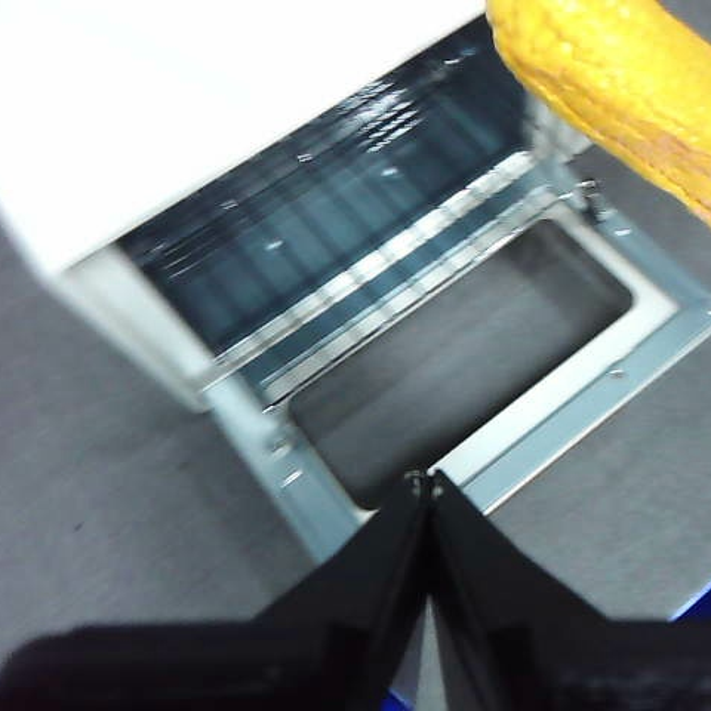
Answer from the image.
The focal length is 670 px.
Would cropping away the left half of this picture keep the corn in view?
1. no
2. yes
2
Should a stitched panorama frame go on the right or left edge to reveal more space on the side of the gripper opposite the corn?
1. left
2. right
1
